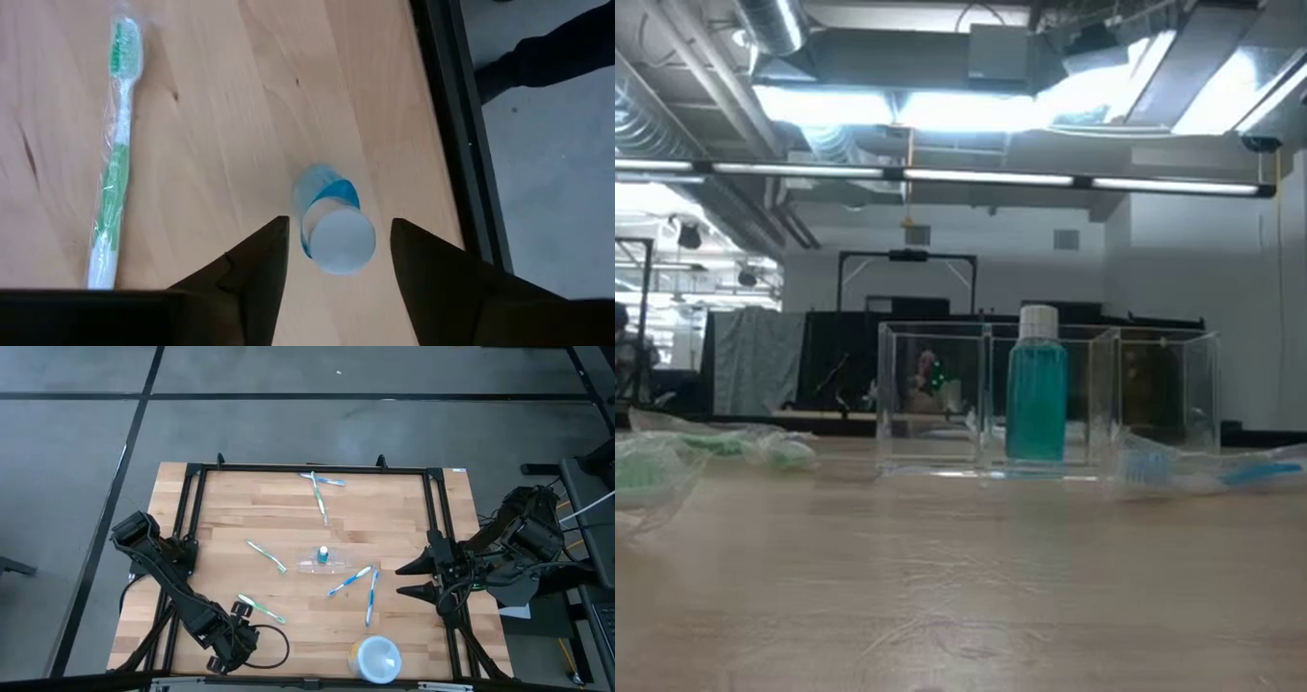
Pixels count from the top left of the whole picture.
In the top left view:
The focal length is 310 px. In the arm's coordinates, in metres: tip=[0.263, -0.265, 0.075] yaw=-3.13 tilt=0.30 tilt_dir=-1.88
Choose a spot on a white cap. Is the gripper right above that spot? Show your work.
White cap: at (332, 229)
Spot straight below the gripper: (338, 230)
Gap right in the picture ≈ -0.004 m
Gap up in the picture ≈ 0.002 m
Picture right, in the arm's axes = (cos(yaw), sin(yaw)) = (cos(-3.13), sin(-3.13)) = (-1.000, -0.012)
Picture up, in the arm's axes = (-sin(yaw), cos(yaw)) = (0.012, -1.000)
Move = gap right · picture right + gap up · picture up = -0.004 · (-1.000, -0.012) + 0.002 · (0.012, -1.000) = (0.004, -0.002) m
Target = tip + move = (0.263, -0.265) + (0.004, -0.002) = (0.267, -0.267) m
Distance to move = √(0.004² + (-0.002)²) = 0.004 m
Lined up (within 0.02 m)? 0.004 < 0.02, so yes
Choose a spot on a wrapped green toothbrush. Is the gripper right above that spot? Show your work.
Wrapped green toothbrush: at (113, 158)
Spot straight below the gripper: (338, 230)
Gap right in the picture ≈ -0.114 m
Gap up in the picture ≈ 0.024 m
Picture right, in the arm's axes = (cos(yaw), sin(yaw)) = (cos(-3.13), sin(-3.13)) = (-1.000, -0.012)
Picture up, in the arm's axes = (-sin(yaw), cos(yaw)) = (0.012, -1.000)
Move = gap right · picture right + gap up · picture up = -0.114 · (-1.000, -0.012) + 0.024 · (0.012, -1.000) = (0.114, -0.023) m
Target = tip + move = (0.263, -0.265) + (0.114, -0.023) = (0.377, -0.288) m
Distance to move = √(0.114² + (-0.023)²) = 0.116 m
Lined up (within 0.02 m)? 0.116 ≥ 0.02, so no
